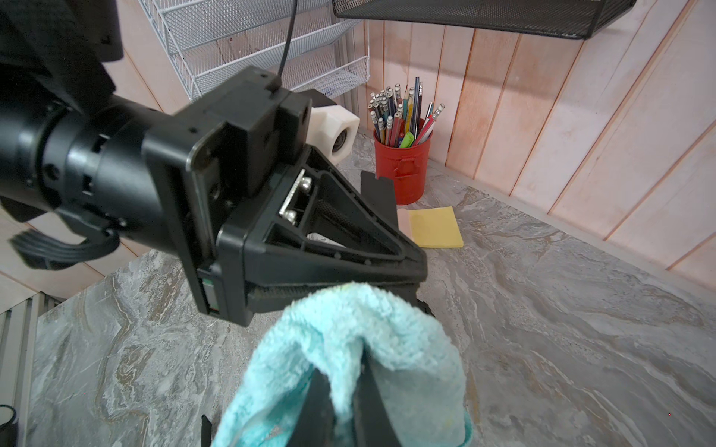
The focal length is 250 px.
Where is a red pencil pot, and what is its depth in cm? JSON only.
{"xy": [403, 170], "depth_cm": 41.8}
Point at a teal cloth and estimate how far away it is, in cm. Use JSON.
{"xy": [348, 328], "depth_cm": 7.6}
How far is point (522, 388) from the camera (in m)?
0.268
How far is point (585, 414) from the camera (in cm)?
24.9
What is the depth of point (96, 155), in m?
0.092
